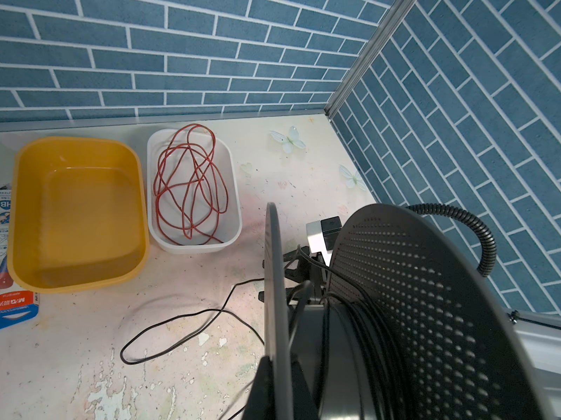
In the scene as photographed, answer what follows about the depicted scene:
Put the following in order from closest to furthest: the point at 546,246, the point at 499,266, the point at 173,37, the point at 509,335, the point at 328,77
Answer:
the point at 509,335 < the point at 173,37 < the point at 546,246 < the point at 499,266 < the point at 328,77

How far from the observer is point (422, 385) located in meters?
0.093

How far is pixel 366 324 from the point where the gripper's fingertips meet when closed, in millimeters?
62

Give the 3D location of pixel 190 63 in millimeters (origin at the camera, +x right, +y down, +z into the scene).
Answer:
(-195, -294, 533)

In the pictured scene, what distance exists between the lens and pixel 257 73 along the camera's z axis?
0.637 metres

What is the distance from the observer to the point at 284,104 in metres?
0.790

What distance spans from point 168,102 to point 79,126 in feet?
0.618

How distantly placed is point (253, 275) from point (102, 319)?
26.4 cm

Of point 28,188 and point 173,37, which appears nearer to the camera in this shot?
point 28,188

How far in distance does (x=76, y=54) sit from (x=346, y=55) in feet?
2.164

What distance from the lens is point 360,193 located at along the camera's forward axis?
0.762 meters

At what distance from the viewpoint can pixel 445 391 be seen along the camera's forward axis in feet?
0.270

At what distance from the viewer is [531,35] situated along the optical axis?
0.506 meters

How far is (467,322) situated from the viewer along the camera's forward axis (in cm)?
7.6

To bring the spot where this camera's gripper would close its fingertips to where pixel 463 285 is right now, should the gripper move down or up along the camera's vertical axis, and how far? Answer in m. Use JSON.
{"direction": "up", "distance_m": 0.035}

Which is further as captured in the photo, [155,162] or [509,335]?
[155,162]

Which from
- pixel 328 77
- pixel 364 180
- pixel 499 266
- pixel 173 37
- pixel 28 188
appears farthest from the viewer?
pixel 364 180

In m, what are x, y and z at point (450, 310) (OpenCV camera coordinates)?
(0.061, 0.034, 0.083)

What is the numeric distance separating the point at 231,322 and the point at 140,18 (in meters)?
0.526

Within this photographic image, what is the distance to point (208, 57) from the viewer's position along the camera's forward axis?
0.539 metres

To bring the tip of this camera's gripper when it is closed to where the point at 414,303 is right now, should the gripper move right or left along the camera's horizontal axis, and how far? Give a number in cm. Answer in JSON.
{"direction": "right", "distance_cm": 6.1}

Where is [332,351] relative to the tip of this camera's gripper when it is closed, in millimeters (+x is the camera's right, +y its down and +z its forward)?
(28, 8, 24)

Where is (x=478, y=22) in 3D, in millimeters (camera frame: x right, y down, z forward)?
(437, -386, 565)

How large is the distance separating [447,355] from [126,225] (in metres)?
0.493

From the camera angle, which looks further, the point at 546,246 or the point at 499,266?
the point at 499,266

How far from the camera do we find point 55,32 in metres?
0.388

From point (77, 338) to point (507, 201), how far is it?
35.42 inches
